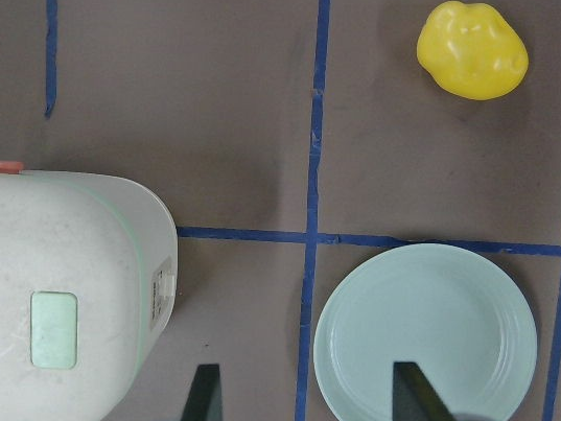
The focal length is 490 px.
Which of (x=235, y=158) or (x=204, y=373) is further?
(x=235, y=158)

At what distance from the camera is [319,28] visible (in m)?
0.434

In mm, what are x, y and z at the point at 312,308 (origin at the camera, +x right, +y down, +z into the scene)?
(31, 93, 463)

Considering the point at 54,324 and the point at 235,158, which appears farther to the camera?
the point at 235,158

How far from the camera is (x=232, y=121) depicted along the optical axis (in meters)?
0.444

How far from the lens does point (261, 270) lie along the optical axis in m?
0.458

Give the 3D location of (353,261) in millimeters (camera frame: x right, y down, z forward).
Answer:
(69, 48, 457)

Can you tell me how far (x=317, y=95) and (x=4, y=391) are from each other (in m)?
0.328

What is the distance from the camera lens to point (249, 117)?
443 mm

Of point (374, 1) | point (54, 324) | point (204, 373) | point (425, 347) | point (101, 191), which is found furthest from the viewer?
point (425, 347)

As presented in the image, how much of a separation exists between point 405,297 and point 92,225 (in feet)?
0.961

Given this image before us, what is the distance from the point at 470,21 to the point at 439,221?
17.3 centimetres

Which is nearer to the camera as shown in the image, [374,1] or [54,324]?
[54,324]

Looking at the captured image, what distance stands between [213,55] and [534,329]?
0.382 metres

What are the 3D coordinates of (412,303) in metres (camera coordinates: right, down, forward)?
(0.122, 0.086, 0.453)

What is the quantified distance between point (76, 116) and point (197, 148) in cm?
11.6

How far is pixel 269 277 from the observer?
1.507 feet

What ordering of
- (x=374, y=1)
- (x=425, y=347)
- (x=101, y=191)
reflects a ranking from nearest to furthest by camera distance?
(x=101, y=191) < (x=374, y=1) < (x=425, y=347)

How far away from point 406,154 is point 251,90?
15.3 centimetres

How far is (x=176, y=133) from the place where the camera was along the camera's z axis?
445 mm

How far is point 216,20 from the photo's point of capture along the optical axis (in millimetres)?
434

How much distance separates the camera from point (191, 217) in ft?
1.488

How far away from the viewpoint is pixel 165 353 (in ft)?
1.538
